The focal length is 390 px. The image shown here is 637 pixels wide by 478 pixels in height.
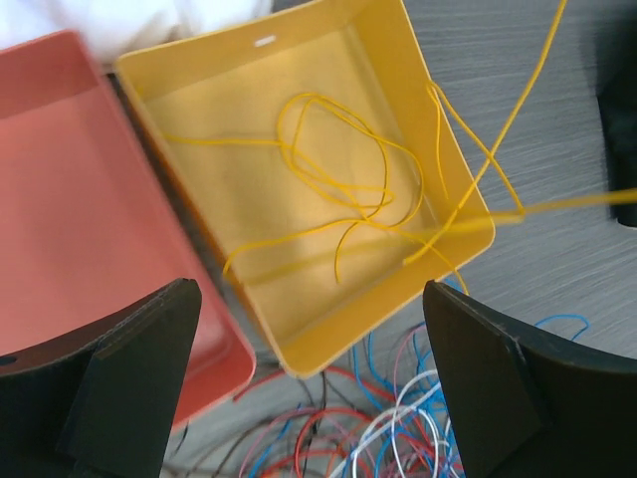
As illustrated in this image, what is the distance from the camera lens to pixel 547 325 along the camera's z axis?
1.276ft

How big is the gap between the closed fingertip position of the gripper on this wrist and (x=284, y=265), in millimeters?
138

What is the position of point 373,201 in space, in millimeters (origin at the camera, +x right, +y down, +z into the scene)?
(43, -31, 313)

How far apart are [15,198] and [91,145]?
0.051 m

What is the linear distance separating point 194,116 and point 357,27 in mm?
145

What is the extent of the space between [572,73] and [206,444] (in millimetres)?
485

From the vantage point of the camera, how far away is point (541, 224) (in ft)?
1.266

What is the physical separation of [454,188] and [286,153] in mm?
129

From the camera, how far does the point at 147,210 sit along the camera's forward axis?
0.250 metres

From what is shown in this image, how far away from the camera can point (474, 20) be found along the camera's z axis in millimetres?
355

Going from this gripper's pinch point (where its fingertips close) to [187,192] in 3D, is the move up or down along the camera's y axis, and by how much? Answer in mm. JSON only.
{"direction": "up", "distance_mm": 43}

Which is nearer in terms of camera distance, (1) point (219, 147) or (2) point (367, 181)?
(1) point (219, 147)

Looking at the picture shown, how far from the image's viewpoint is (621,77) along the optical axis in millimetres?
398

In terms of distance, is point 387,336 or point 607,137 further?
point 607,137

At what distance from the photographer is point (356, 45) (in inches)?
12.08

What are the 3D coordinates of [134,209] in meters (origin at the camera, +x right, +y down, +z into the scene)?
(-0.117, -0.020, 0.247)

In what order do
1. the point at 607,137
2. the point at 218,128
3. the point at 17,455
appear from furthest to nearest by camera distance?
the point at 607,137 → the point at 218,128 → the point at 17,455

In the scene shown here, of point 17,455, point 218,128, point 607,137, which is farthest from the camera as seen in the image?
point 607,137

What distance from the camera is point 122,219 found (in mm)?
245

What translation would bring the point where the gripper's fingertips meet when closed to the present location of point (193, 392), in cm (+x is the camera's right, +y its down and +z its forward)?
(-7.2, 7.3, 8.3)

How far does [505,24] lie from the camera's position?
1.209 feet

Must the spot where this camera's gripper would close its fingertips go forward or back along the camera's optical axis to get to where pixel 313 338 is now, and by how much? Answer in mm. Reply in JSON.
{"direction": "forward", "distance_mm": 124}

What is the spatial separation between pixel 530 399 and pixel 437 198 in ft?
0.849

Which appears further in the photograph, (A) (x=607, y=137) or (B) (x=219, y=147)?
(A) (x=607, y=137)

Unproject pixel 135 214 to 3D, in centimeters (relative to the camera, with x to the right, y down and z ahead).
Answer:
(-11.7, -1.7, 24.7)

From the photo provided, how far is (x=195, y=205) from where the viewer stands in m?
0.205

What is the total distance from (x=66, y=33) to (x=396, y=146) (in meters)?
0.230
